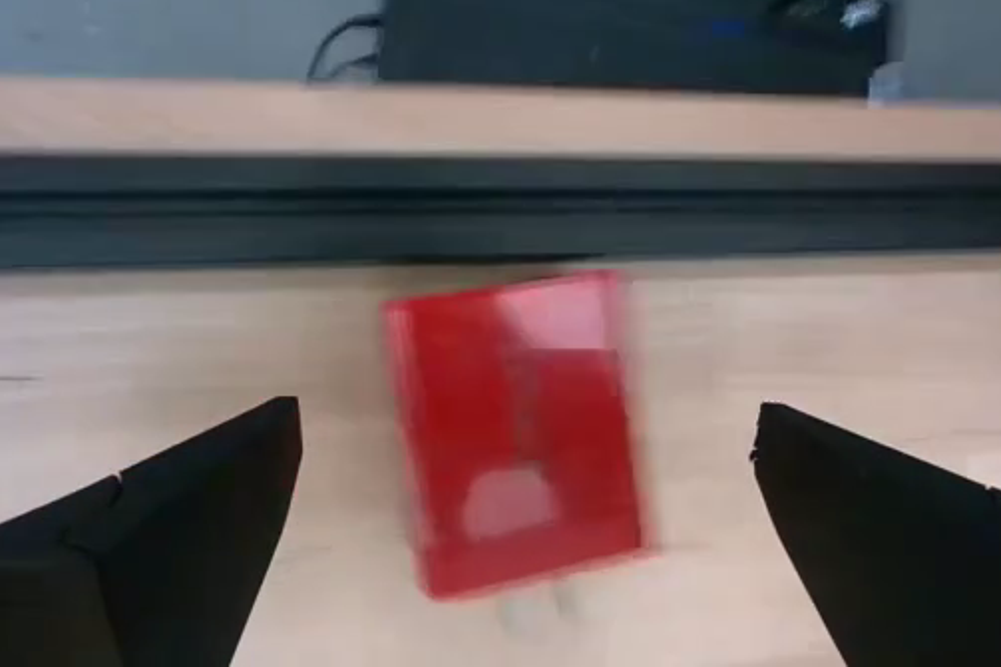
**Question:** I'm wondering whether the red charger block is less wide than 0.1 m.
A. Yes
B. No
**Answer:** A. Yes

